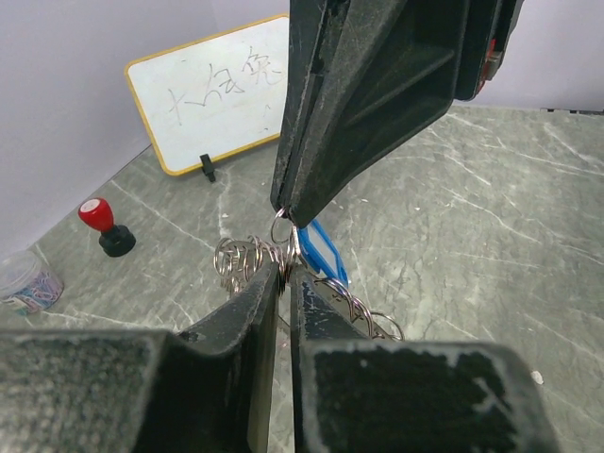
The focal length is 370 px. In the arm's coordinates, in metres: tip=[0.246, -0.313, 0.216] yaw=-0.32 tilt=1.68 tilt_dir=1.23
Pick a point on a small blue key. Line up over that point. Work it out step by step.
Small blue key: at (317, 249)
Spot straight below the gripper: (304, 275)
Error right in the picture ~ 0.007 m
Error up in the picture ~ 0.009 m
Picture right, in the arm's axes = (cos(yaw), sin(yaw)) = (cos(-0.32), sin(-0.32)) = (0.949, -0.315)
Picture up, in the arm's axes = (-sin(yaw), cos(yaw)) = (0.315, 0.949)
Move = error right * picture right + error up * picture up = 0.007 * (0.949, -0.315) + 0.009 * (0.315, 0.949) = (0.009, 0.006) m
New position = tip + move = (0.246, -0.313) + (0.009, 0.006) = (0.255, -0.307) m
Length of the move = sqrt(0.009**2 + 0.006**2) = 0.011 m
Already lined up (within 0.02 m)? 0.011 < 0.02, so yes
